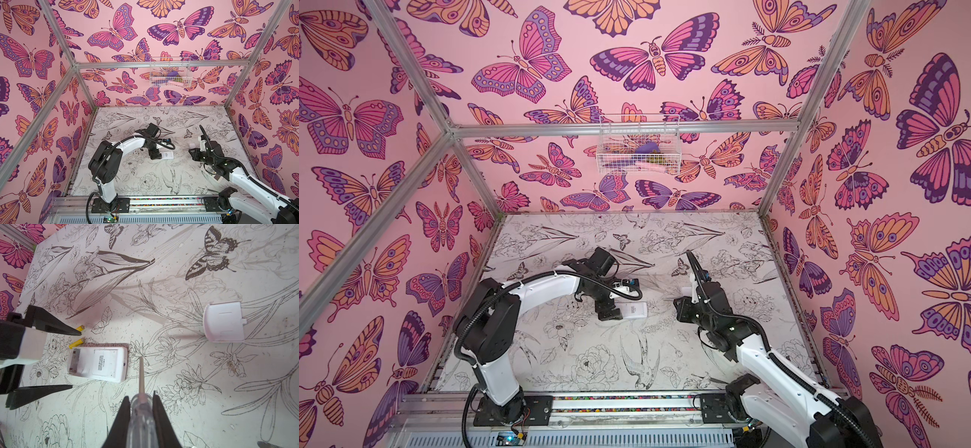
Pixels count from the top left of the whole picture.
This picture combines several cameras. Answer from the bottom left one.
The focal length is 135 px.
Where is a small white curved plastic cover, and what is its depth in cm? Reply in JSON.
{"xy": [224, 322], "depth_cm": 17.4}
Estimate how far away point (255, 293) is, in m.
0.167
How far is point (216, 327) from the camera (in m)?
0.176
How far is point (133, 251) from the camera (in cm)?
29.6
